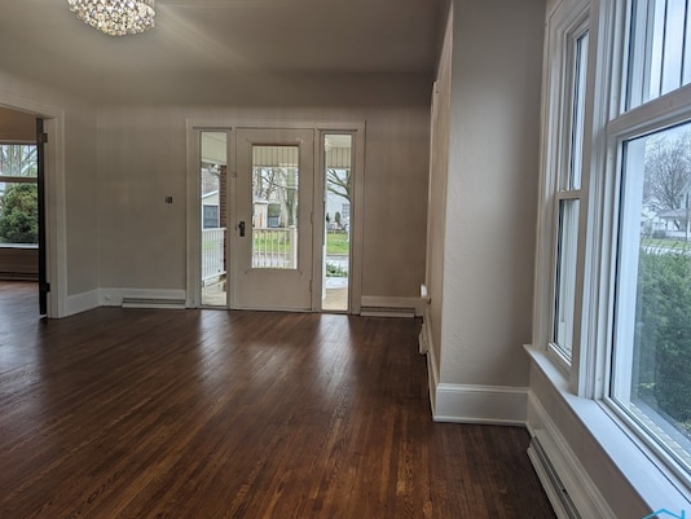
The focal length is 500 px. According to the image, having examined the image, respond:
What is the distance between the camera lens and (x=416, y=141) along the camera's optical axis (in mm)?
5654

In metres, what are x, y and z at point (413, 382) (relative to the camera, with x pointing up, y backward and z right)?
(-0.86, -3.51, 0.48)

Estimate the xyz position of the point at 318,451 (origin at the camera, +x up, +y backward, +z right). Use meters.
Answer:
(-0.93, -2.46, -0.13)

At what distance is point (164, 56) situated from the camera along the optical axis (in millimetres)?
5154

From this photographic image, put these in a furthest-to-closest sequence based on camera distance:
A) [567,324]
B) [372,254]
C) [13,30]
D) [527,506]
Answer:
1. [372,254]
2. [13,30]
3. [567,324]
4. [527,506]

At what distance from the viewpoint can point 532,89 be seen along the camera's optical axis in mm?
2646

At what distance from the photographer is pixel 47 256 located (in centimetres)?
543

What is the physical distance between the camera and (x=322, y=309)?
6.01m

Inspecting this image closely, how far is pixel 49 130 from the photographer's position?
5.32 m

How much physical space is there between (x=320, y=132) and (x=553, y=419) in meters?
4.33

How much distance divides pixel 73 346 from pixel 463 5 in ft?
13.1

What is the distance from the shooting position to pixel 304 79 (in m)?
5.71

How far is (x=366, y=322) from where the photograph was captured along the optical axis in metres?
5.46

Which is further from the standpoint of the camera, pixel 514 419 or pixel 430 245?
pixel 430 245

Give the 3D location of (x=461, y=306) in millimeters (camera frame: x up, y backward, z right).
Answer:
(-258, -2780, 644)

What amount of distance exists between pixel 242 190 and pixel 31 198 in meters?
4.62

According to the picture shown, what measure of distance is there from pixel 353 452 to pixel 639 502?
139 centimetres

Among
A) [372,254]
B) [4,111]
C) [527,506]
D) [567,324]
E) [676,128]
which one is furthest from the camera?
[4,111]

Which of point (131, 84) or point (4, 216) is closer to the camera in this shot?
point (131, 84)

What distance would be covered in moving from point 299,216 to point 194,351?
2.18m

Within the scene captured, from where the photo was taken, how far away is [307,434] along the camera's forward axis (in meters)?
2.65

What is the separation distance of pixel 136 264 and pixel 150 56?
7.84ft

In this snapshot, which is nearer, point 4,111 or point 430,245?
point 430,245
